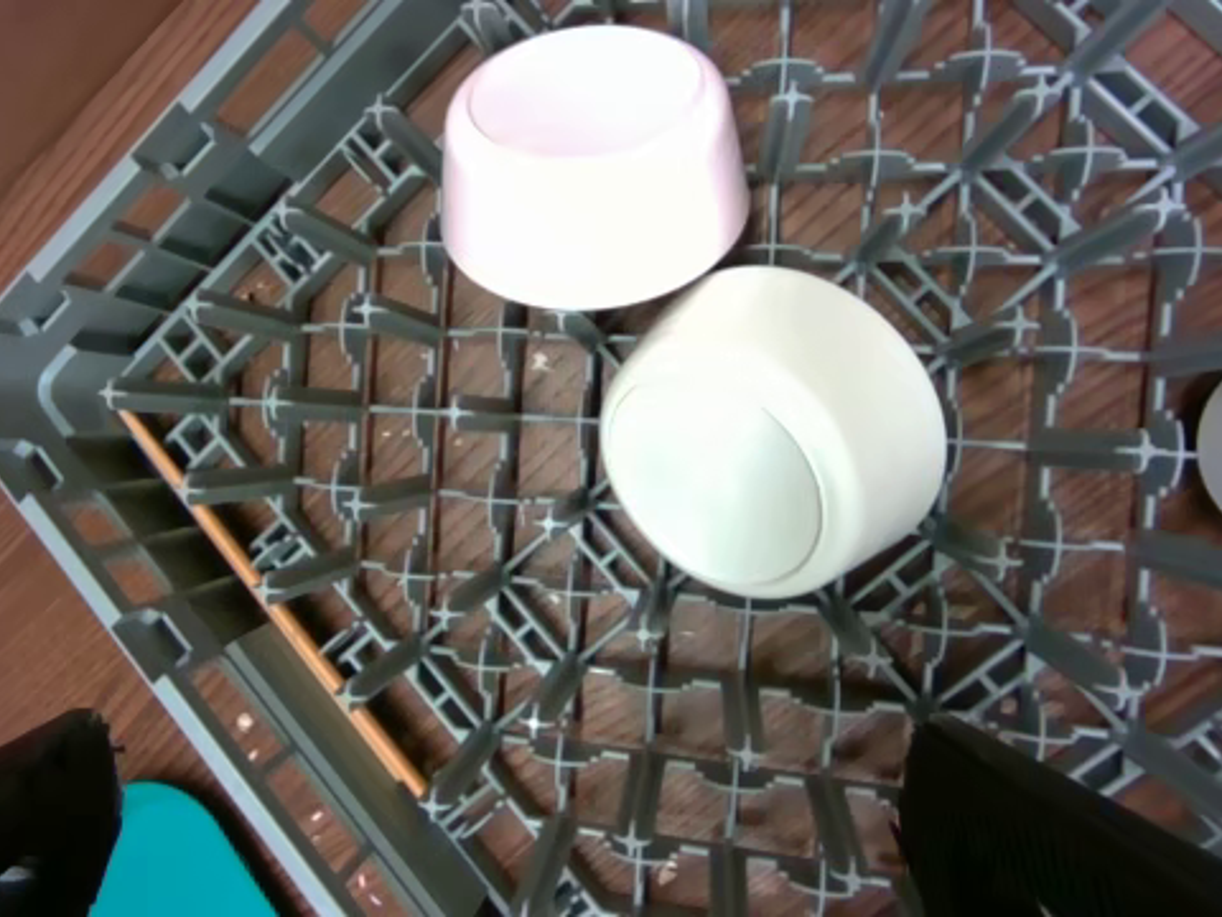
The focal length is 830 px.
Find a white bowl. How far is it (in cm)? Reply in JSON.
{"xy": [772, 419], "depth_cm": 24.8}
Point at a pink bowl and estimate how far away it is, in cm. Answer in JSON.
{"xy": [596, 174], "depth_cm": 26.4}
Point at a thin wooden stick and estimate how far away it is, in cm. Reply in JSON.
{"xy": [212, 523], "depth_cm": 40.5}
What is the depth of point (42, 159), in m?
0.455
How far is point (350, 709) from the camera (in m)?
0.372
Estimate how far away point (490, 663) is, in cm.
39.1
